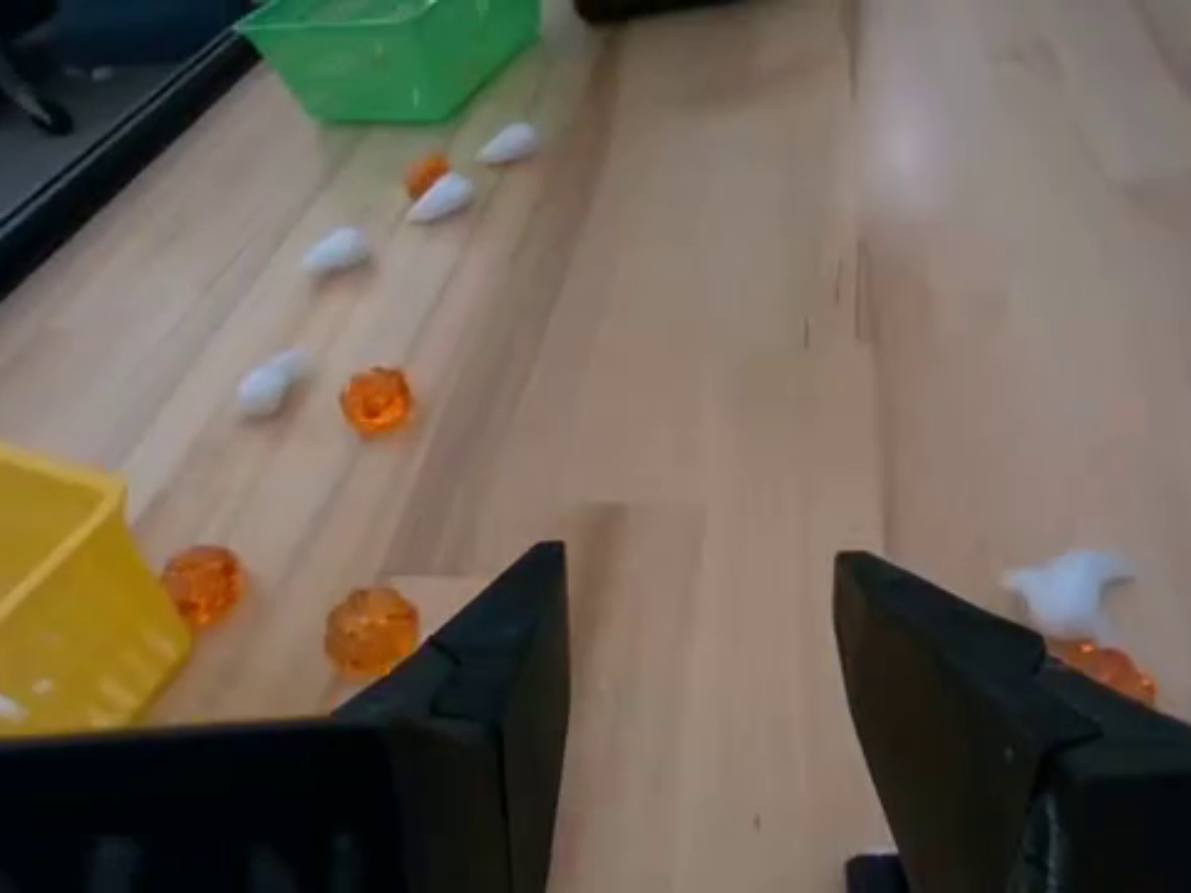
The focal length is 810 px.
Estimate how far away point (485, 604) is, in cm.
8.4
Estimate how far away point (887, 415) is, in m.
0.237
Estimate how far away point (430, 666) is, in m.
0.069
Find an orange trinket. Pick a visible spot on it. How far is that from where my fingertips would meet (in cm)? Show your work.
Where the fingertips would meet: at (746, 594), depth ≈ 11.0 cm
Orange trinket: at (373, 628), depth ≈ 20.0 cm
Forward = object depth - fingertip depth = 20.0 - 11.0 = 9.0 cm
Right of the fingertips ≈ -8.5 cm
Down from the fingertips ≈ 2.5 cm
Total distance = √(forward² + right² + down²) = √(9.0² + (-8.5)² + 2.5²) = 12.6 cm
